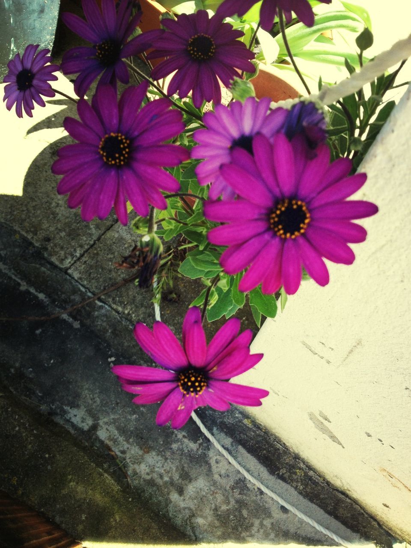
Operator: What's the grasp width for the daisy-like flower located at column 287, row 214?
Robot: about 5.5 cm
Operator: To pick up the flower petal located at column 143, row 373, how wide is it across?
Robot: about 0.6 cm
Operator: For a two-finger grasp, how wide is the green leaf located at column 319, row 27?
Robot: about 1.7 cm
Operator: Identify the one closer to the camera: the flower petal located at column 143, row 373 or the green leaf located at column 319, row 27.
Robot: the flower petal
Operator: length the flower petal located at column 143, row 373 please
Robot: about 2.6 cm
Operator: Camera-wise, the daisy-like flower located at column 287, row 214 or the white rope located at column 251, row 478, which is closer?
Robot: the daisy-like flower
